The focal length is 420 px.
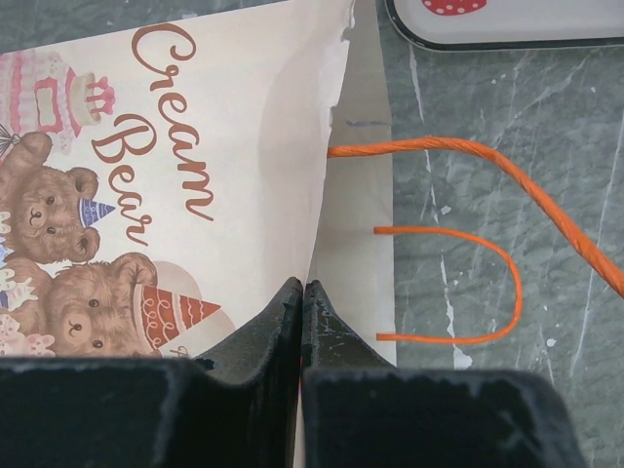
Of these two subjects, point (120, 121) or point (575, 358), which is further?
point (575, 358)

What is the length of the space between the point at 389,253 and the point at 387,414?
314 millimetres

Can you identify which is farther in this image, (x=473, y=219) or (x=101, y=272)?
(x=473, y=219)

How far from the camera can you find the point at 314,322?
3.99 inches

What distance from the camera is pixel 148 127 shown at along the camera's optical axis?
0.31 meters

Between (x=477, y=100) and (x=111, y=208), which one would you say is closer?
(x=111, y=208)

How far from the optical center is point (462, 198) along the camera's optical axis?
1.145 feet

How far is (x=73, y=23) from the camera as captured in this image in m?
0.34

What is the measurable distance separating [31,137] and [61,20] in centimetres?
9.8

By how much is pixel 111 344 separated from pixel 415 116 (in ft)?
0.97

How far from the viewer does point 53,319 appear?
30.7cm

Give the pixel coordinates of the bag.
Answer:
(232, 146)

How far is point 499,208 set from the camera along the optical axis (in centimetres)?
35.1

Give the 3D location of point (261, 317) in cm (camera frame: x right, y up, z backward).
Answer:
(-1.3, -2.1, -10.7)

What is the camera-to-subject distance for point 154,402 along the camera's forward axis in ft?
0.11

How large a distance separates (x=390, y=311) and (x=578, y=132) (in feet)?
0.76

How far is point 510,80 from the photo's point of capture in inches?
14.23

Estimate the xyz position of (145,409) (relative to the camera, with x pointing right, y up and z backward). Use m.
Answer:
(-0.013, -0.013, -0.032)
